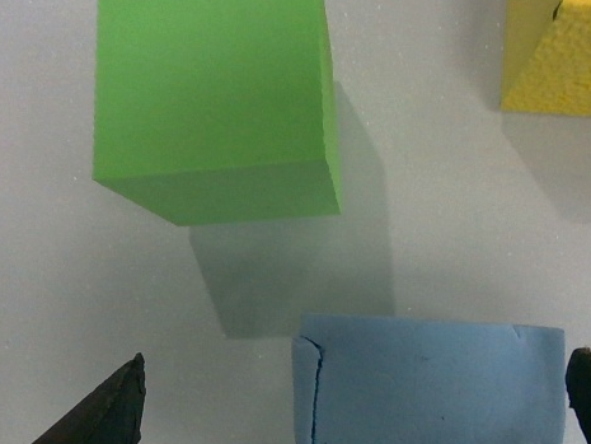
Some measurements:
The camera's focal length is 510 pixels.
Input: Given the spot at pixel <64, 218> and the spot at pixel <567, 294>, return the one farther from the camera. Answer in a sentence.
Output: As for the spot at pixel <64, 218> and the spot at pixel <567, 294>, the farther away is the spot at pixel <64, 218>.
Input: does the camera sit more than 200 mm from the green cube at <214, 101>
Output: no
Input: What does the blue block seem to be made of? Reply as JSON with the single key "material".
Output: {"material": "foam"}
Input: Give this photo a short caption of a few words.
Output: Green, blue and yellow blocks on a grey surface
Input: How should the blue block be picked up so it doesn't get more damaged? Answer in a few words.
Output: Gently, avoiding the split edge
